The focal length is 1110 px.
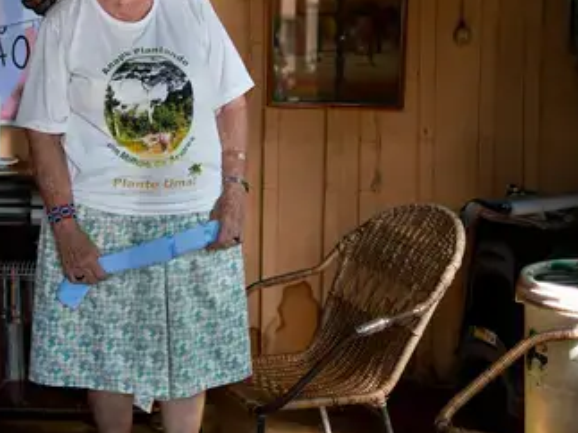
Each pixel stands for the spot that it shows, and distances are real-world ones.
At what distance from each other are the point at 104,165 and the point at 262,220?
59.6 inches

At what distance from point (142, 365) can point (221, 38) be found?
827 mm

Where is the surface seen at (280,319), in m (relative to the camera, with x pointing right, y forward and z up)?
(-0.04, 4.15, -0.38)

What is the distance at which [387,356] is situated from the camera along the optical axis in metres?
2.94

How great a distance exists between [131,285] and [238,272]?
28 centimetres

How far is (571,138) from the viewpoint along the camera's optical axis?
4.07m

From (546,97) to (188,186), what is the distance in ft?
6.08

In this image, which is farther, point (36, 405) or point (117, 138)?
point (36, 405)

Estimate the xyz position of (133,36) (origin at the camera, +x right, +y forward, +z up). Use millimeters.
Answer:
(-371, 2610, 428)

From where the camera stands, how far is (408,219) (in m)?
3.18

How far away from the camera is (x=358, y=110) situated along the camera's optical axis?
4.03 meters

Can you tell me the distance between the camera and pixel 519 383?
3.42 m

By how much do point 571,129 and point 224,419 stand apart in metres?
1.61

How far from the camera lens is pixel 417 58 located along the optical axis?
4.02m

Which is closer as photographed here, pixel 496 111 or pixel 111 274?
pixel 111 274

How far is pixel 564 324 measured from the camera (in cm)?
282

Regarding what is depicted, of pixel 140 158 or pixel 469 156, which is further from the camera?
pixel 469 156

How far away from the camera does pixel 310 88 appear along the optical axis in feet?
13.1

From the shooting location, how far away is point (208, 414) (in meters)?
3.83

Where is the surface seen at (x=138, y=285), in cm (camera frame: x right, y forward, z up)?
(-36, 269, -17)

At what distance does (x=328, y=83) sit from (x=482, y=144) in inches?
23.5
